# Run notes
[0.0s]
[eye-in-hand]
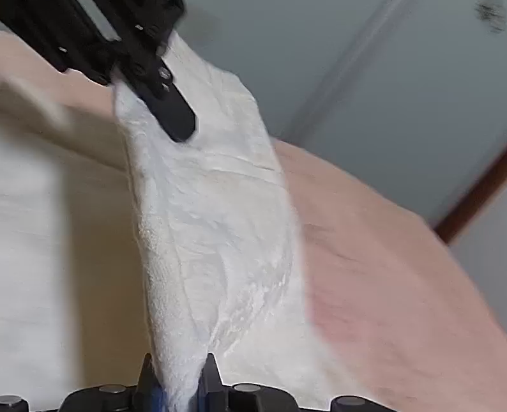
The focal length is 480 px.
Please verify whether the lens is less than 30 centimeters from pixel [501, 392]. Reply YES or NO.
NO.
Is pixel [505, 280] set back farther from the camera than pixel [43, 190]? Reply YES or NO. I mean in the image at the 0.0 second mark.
YES.
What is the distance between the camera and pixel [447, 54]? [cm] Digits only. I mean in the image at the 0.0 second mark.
121.6
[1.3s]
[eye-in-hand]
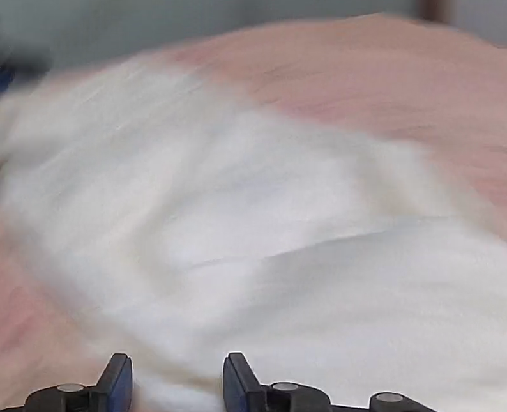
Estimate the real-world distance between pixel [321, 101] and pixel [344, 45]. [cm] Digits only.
23.2
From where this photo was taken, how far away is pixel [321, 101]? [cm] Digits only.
45.9
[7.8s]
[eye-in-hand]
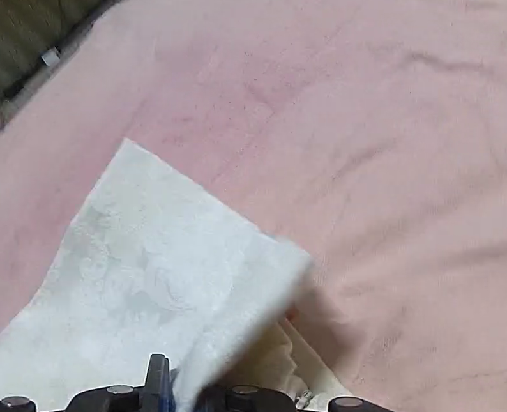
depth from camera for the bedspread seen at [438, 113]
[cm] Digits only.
18.2
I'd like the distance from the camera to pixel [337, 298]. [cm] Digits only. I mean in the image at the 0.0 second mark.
39.4
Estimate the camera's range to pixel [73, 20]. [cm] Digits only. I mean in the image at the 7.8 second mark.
141.3
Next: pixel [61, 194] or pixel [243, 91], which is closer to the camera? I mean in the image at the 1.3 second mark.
pixel [61, 194]
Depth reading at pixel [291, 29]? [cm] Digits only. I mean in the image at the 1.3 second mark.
70.8
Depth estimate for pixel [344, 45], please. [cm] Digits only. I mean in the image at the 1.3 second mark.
64.4
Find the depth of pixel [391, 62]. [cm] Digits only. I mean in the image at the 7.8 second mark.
22.2
